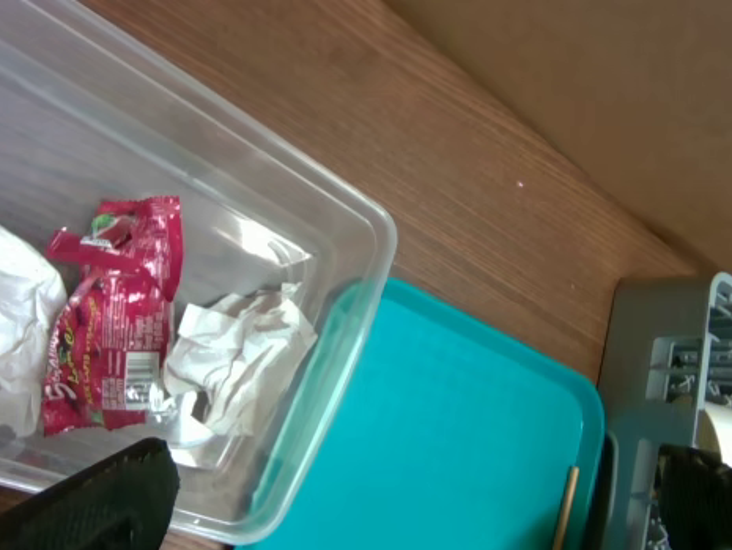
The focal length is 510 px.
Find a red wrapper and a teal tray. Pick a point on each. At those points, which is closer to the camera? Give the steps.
Red wrapper: pixel (112, 336), depth: about 28.6 cm
Teal tray: pixel (469, 419), depth: about 42.9 cm
Comparison: 28.6 < 42.9
Closer to the camera: red wrapper
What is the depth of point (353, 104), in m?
0.409
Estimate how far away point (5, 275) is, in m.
0.253
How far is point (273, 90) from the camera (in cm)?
37.7
